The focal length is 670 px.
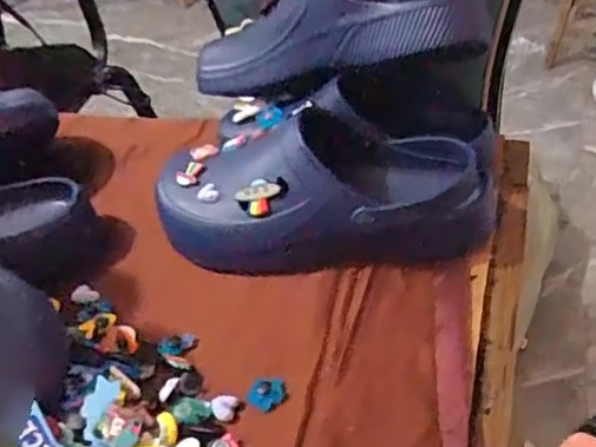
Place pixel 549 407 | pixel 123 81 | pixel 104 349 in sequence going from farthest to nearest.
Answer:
pixel 123 81
pixel 549 407
pixel 104 349

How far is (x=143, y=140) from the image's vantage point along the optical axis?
80.7cm

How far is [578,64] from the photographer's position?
1778mm

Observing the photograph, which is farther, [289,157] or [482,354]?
[289,157]

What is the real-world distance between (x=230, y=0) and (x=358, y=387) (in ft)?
1.520

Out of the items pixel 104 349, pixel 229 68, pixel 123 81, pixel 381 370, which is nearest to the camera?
pixel 381 370

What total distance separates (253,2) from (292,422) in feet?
1.529

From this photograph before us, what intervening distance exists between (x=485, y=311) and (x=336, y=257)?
0.427ft

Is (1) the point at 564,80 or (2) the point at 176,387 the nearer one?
(2) the point at 176,387

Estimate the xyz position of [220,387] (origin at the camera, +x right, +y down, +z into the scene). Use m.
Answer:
(-0.054, 0.119, 0.495)

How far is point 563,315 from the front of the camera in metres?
1.236

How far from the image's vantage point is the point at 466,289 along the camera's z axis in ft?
1.706

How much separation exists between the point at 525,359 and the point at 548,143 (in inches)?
25.51

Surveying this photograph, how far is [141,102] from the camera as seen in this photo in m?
1.285

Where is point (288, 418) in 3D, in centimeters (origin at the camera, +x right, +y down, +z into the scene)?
(-0.6, 13.6, 46.7)

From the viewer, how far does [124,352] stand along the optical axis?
1.726 feet

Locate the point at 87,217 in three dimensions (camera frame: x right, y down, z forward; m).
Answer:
(-0.177, -0.003, 0.634)

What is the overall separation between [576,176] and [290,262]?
105.8cm

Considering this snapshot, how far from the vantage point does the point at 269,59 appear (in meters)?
0.624

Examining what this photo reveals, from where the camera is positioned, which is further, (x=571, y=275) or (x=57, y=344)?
(x=571, y=275)

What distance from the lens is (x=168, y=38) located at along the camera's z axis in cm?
234.0

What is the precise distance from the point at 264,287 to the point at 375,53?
8.84 inches

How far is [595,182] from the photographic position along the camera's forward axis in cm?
139.0
